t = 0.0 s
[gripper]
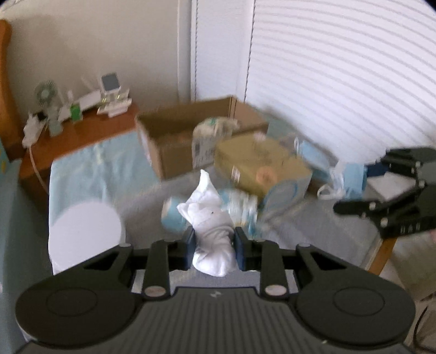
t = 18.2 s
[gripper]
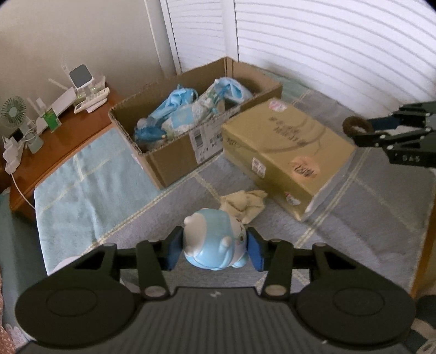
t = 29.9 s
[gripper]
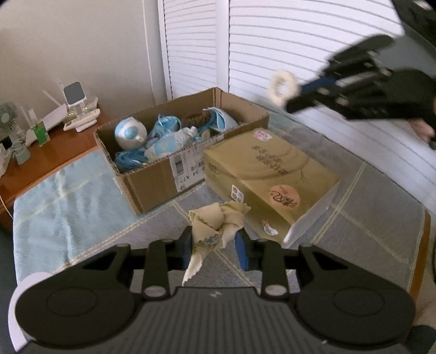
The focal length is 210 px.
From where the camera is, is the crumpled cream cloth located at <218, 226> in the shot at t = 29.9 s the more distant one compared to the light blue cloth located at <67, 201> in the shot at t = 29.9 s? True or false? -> false
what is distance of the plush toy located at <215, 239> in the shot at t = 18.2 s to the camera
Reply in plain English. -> The depth is 12.9 cm.
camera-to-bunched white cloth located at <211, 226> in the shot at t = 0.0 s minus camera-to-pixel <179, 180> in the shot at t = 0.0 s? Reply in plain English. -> Depth difference is -20.6 cm.
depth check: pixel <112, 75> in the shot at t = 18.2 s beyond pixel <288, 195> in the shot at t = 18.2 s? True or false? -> true
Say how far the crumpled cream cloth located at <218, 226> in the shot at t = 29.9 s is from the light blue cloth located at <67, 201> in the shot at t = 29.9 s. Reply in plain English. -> I'd say 25.6 cm.
